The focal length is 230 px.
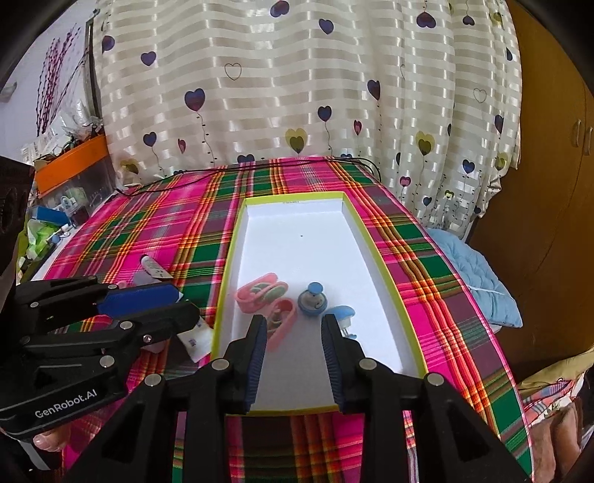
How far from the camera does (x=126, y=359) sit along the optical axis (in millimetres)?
71

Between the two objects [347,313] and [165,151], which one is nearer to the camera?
[347,313]

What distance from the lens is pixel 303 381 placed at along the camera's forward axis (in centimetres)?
16.3

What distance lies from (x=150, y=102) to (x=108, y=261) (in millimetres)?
479

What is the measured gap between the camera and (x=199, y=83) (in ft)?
1.359

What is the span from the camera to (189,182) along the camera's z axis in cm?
49.9

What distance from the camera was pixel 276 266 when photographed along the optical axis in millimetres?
259

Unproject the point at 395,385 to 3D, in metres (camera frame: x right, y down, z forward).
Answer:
(0.034, 0.043, 0.064)

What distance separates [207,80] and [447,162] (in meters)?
0.774

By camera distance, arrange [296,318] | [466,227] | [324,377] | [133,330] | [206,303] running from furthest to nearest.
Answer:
[466,227], [206,303], [296,318], [324,377], [133,330]

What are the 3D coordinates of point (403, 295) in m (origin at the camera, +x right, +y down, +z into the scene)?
(0.114, 0.036, 0.218)

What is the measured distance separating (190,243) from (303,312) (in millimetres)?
202

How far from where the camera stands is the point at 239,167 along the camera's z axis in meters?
0.547

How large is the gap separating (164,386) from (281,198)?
0.300m

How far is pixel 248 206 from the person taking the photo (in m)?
0.327

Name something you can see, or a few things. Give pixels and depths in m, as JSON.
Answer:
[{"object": "blue cushion", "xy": [479, 282], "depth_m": 0.564}]

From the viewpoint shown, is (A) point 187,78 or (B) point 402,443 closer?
(B) point 402,443

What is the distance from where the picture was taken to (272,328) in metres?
0.184
